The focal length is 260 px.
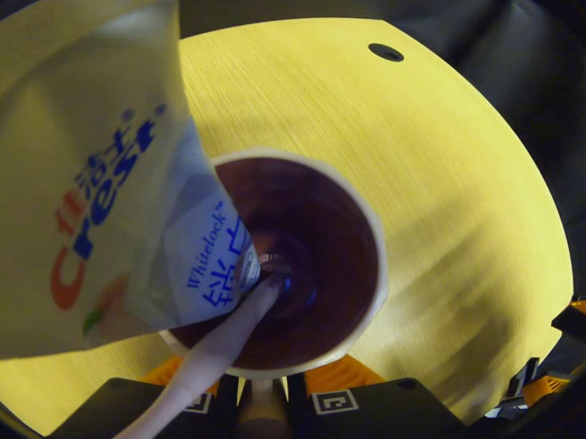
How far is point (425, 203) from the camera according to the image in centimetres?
21.8

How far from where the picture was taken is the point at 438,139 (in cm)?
24.4

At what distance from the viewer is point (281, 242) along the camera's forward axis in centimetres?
14.1

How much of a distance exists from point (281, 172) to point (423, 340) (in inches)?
8.39

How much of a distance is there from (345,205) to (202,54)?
0.297m

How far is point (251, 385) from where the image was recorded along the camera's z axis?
0.241 feet

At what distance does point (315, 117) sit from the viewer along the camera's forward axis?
22.5cm

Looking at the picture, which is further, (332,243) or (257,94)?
(257,94)

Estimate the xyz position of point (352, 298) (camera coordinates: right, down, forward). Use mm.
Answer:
(24, 35, 94)

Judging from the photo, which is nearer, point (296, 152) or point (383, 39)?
point (296, 152)

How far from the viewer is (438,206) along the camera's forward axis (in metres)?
0.220

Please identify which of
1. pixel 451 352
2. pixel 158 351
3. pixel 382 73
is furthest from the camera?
pixel 382 73

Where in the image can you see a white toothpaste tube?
(61, 187)

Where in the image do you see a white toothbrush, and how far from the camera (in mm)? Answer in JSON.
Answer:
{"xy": [203, 368], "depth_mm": 54}

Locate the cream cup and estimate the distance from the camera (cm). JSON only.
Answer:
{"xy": [372, 242], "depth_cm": 8.5}

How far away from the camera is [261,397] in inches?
2.68

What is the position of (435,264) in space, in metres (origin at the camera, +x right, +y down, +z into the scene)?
(0.133, 0.047, 0.204)

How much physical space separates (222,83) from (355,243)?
23.6 centimetres

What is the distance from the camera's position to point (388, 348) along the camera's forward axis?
7.05 inches

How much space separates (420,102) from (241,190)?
290 mm
